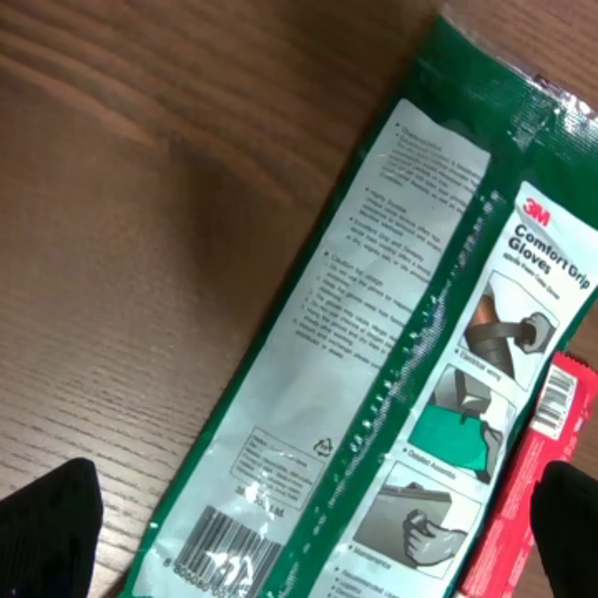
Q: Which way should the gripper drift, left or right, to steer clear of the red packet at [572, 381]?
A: left
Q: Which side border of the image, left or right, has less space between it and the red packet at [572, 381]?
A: right
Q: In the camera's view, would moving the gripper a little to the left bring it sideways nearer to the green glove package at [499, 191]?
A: no
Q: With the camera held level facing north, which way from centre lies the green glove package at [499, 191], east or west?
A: east
